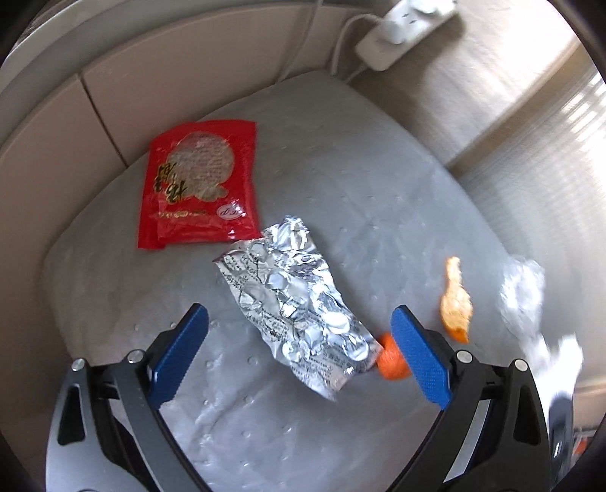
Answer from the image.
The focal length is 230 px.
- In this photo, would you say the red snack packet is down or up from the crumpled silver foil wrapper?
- Up
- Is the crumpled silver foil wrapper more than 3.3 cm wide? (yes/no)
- Yes
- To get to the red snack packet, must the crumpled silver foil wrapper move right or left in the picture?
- Left
